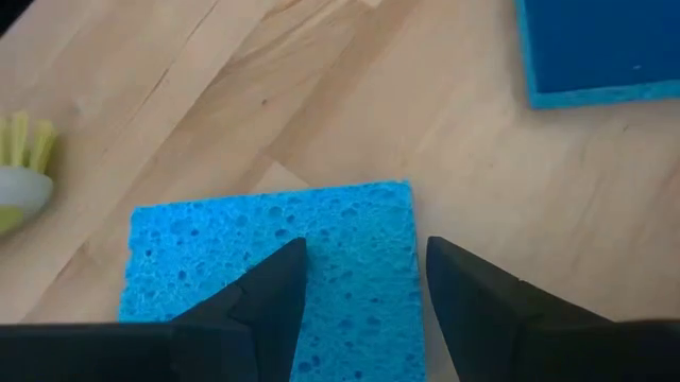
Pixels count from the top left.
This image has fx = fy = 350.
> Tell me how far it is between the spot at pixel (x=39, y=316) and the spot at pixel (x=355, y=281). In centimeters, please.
roughly 13.8 cm
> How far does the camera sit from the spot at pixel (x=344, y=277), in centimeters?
roughly 10.5 cm
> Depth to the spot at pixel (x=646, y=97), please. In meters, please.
roughly 0.108 m
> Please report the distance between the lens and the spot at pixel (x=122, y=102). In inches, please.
roughly 6.5 in
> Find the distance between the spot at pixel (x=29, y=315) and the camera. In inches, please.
roughly 5.7 in
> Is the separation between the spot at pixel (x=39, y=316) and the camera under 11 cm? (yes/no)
no
